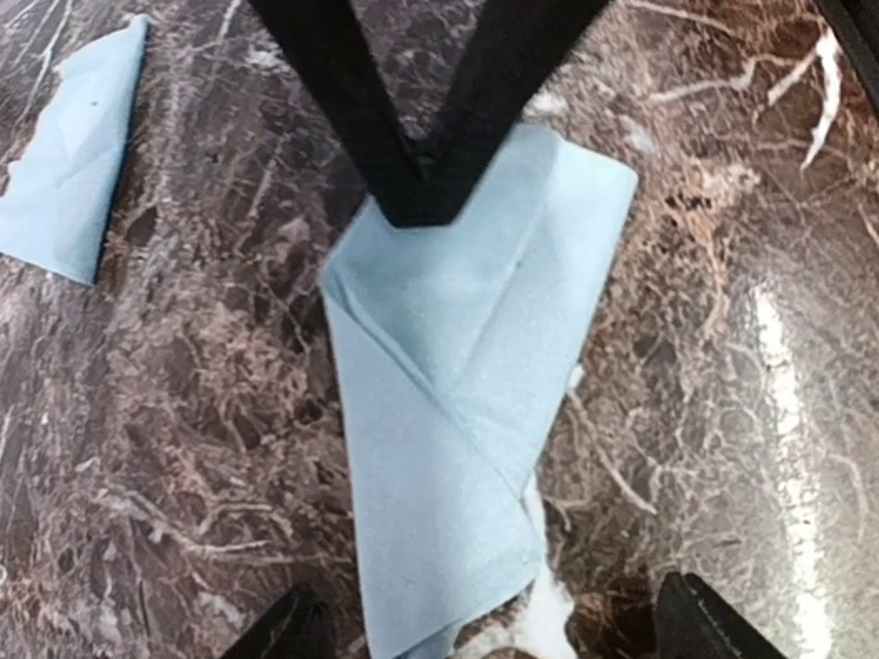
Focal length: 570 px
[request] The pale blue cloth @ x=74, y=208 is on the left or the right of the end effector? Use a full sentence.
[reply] To line up with the pale blue cloth @ x=74, y=208, the gripper must shift left.
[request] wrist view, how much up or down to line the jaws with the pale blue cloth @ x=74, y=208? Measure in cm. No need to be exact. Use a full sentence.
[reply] Looking through the wrist camera, the vertical separation between the gripper's forward line and the pale blue cloth @ x=74, y=208 is 5 centimeters up.
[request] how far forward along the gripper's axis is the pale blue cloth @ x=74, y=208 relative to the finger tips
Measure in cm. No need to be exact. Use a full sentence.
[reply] Along the gripper's pointing direction, the pale blue cloth @ x=74, y=208 lies ahead of the fingertips by 11 centimeters.
